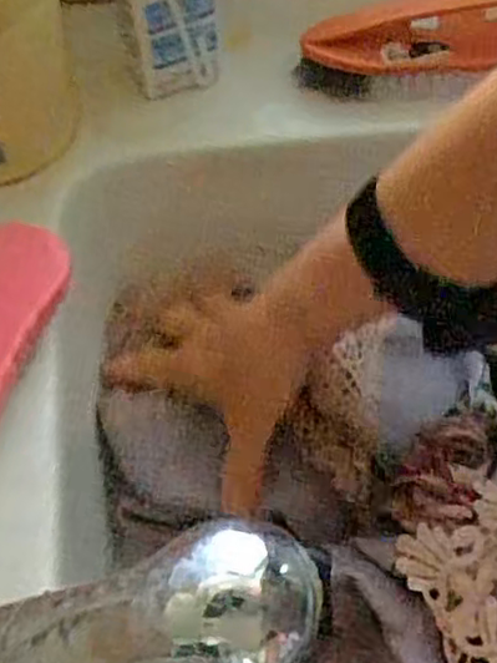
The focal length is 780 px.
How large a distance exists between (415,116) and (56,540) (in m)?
0.319

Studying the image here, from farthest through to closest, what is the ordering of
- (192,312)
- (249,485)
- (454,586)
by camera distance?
(192,312) > (249,485) > (454,586)

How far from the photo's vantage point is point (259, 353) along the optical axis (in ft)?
1.440

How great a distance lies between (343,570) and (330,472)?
0.218ft

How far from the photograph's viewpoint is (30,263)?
401mm

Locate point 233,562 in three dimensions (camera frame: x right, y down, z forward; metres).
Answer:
(-0.004, 0.071, 0.251)

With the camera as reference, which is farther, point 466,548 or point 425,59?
point 425,59

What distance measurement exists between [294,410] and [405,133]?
189mm

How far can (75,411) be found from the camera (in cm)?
45.7

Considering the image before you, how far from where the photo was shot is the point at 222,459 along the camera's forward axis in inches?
17.41

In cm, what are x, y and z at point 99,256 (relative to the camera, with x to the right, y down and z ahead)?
(-9.6, -4.9, 51.0)

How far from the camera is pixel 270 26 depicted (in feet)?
1.644

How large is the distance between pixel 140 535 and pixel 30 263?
167mm

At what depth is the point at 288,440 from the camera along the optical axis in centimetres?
44.2

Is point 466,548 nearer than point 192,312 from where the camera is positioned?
Yes

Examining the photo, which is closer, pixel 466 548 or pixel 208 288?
pixel 466 548

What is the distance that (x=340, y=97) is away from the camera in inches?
19.42

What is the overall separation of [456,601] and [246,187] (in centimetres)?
27.2

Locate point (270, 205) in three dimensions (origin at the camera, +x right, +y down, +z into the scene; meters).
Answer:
(0.015, -0.084, 0.514)

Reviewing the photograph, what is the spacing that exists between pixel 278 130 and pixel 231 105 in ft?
0.110

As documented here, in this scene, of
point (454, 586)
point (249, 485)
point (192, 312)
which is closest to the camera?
point (454, 586)

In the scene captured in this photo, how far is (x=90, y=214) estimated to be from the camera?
0.493 meters

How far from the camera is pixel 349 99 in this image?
0.491 meters
